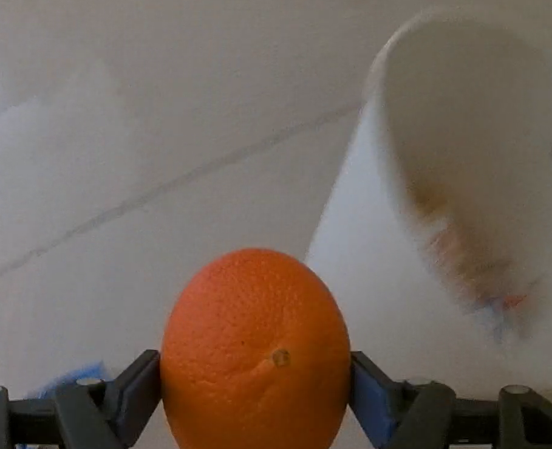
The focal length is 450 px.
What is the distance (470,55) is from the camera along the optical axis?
0.281 m

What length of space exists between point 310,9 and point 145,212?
1.231ft

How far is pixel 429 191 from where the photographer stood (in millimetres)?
403

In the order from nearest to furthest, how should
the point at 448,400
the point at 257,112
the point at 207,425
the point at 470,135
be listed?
the point at 448,400 < the point at 207,425 < the point at 470,135 < the point at 257,112

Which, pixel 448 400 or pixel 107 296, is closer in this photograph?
pixel 448 400

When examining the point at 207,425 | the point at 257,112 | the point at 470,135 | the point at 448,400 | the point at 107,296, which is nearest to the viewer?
the point at 448,400

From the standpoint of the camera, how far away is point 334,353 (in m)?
0.121

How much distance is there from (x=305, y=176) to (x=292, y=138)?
0.163 ft

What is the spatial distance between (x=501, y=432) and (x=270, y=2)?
2.083 feet

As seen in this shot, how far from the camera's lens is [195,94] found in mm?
518

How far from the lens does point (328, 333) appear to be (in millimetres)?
121

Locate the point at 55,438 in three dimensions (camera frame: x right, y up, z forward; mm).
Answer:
(-49, -47, 82)

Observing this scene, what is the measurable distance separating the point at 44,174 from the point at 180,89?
0.625 ft

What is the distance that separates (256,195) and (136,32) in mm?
299

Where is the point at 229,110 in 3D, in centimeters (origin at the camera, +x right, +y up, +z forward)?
(-5.3, 13.4, 51.2)

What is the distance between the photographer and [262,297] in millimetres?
122

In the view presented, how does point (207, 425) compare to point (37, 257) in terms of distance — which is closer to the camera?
point (207, 425)

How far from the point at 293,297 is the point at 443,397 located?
50 millimetres

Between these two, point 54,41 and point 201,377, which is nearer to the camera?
point 201,377

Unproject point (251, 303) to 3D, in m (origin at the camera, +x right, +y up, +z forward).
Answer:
(-0.007, -0.021, 0.121)

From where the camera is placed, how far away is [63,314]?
41.2 cm

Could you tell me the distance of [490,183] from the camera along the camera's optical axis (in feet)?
1.211

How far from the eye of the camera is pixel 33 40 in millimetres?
543
